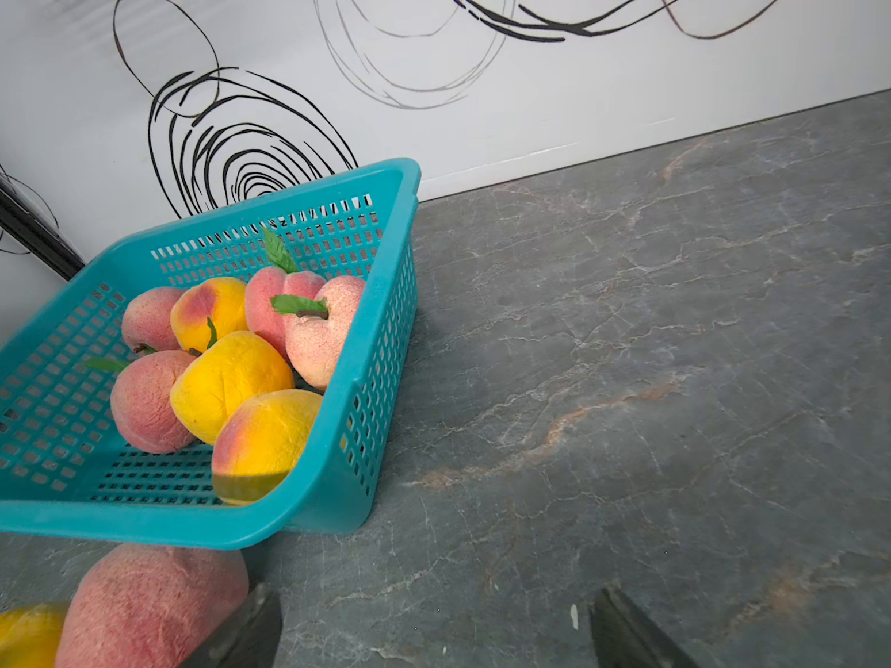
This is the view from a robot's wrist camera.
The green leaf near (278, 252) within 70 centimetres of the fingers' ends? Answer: yes
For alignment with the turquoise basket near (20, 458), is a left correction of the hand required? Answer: yes
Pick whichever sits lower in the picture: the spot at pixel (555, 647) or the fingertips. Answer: the spot at pixel (555, 647)
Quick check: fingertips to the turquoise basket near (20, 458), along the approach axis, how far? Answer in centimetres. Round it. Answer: approximately 17 centimetres
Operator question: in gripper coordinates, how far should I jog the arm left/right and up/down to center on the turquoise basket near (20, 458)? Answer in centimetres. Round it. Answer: 33 centimetres left, then 13 centimetres down
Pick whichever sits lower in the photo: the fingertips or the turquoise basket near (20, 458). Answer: the fingertips
